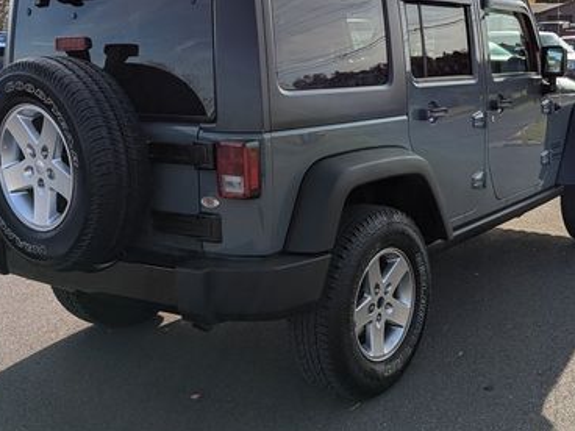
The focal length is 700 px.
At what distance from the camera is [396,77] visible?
345cm

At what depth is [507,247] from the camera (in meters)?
5.59

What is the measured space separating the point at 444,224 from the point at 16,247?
2.08m

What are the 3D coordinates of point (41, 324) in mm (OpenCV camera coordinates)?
(-1486, 654, 4446)

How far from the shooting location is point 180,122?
9.73 feet

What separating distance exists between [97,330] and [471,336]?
7.23 feet

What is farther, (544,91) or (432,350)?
(544,91)

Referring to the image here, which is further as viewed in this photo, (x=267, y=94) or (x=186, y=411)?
(x=186, y=411)

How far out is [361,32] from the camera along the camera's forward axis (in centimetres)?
331

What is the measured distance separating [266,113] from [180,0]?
0.63 meters

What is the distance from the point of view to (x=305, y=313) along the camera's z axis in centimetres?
303

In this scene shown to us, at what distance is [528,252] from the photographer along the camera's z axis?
17.8 feet

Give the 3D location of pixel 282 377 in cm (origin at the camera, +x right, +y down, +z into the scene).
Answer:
(-2, 82, 364)

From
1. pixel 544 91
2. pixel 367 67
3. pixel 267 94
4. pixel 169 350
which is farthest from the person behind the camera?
pixel 544 91

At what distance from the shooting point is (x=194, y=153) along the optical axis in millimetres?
2896

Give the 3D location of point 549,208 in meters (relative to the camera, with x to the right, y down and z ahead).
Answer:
(2.58, -0.06, 6.69)

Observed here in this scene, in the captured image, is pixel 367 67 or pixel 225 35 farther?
pixel 367 67

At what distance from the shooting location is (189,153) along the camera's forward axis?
2.91 meters

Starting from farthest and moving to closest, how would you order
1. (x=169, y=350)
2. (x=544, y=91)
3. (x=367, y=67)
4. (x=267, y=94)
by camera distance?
(x=544, y=91) → (x=169, y=350) → (x=367, y=67) → (x=267, y=94)

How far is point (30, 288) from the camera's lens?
5069 millimetres

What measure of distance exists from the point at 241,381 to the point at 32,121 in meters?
1.60

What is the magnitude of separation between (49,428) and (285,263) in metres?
1.34

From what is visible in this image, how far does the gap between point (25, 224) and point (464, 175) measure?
7.66 ft
